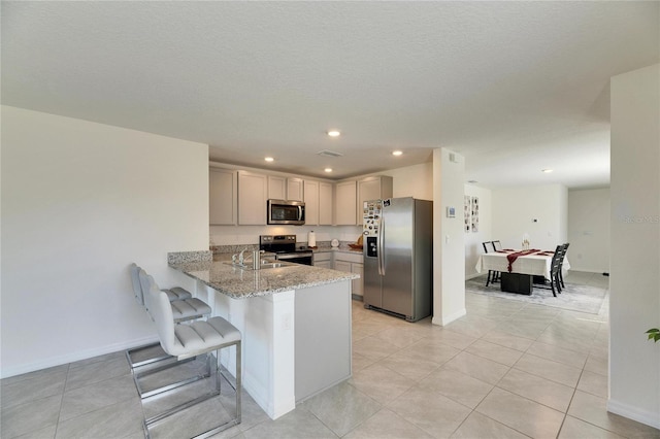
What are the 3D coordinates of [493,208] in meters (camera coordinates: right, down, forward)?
(4.87, -0.32, 8.22)

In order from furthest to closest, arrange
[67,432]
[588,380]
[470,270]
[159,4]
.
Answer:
[470,270] > [588,380] > [67,432] > [159,4]

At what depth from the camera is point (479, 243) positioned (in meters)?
7.56

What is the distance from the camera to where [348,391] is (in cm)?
231

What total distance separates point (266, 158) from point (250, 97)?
1999mm

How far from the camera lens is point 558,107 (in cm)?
251

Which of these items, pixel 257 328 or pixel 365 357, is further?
pixel 365 357

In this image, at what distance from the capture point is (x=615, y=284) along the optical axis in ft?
6.51

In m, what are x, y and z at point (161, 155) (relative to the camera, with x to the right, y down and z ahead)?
(-2.01, -0.77, 3.28)

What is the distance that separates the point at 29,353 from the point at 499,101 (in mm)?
4855

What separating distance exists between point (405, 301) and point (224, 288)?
2.88 metres

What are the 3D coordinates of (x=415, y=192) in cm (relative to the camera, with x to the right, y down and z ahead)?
(150, -48, 486)

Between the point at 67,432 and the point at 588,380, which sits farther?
the point at 588,380

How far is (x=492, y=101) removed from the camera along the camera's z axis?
2.38 meters

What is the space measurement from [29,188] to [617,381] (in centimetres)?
514

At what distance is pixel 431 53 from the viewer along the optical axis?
5.61ft

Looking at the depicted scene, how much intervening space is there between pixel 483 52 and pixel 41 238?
4.01 metres

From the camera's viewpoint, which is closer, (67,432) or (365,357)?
(67,432)

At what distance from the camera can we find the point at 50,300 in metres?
2.67

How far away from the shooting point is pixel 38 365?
261 cm

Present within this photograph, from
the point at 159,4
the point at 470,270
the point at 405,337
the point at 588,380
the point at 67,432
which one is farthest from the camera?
the point at 470,270

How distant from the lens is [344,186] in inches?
225

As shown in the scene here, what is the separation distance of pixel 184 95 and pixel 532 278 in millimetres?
7176
